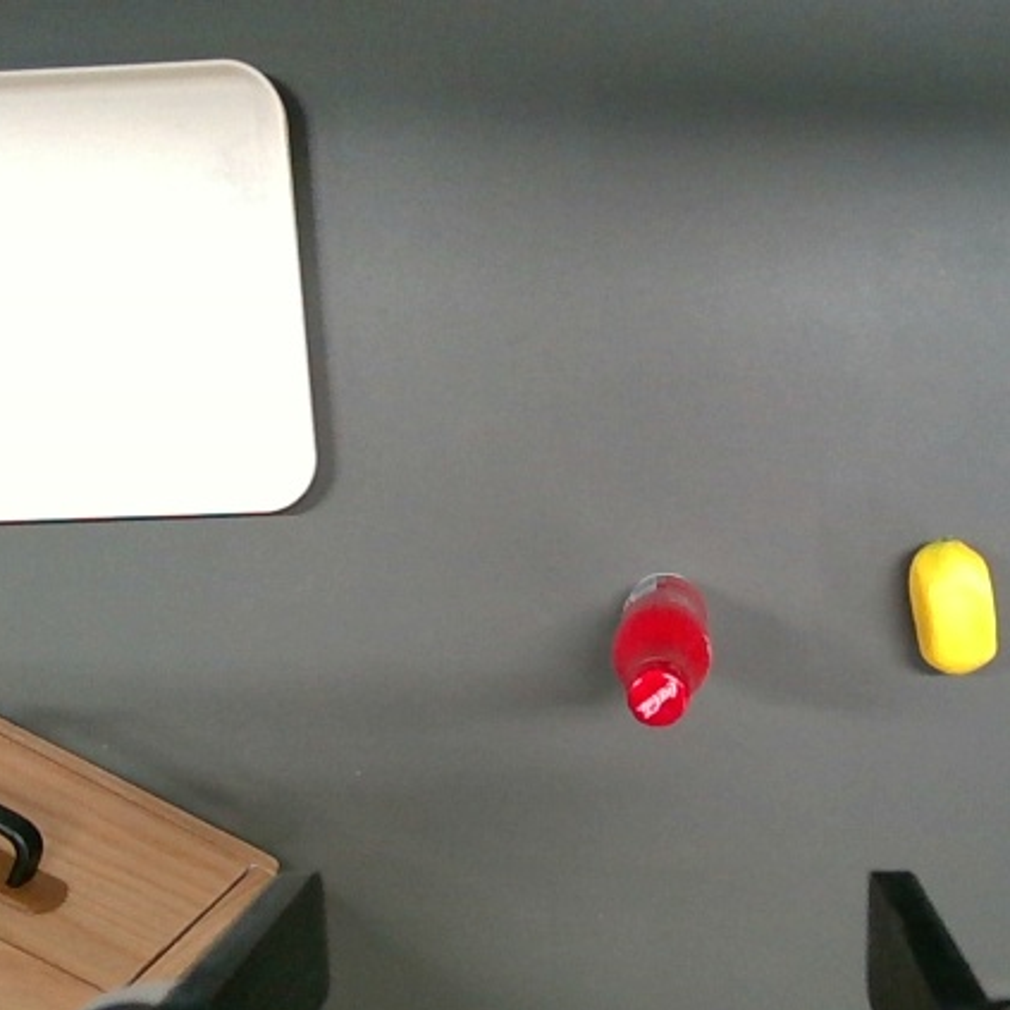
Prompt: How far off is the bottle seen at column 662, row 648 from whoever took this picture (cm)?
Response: 43.6 centimetres

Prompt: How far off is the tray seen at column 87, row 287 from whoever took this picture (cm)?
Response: 56.7 centimetres

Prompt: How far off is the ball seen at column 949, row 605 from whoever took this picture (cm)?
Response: 53.9 centimetres

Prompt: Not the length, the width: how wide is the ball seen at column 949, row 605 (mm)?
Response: 49 millimetres

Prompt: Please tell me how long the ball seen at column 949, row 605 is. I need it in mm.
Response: 80 millimetres

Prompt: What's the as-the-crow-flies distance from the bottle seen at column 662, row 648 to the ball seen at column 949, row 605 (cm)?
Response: 19.9 centimetres

